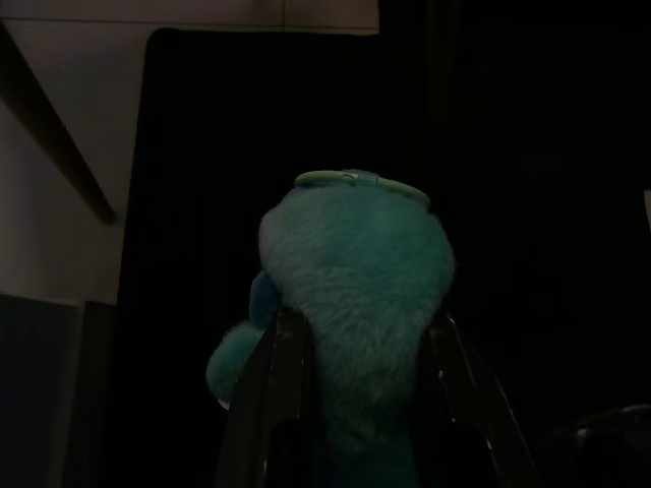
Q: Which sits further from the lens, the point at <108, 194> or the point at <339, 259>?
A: The point at <108, 194>.
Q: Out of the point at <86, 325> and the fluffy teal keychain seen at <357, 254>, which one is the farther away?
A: The point at <86, 325>.
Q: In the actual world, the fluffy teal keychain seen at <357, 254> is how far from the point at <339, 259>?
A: 0.4cm.
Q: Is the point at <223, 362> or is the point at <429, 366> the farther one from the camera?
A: The point at <223, 362>.
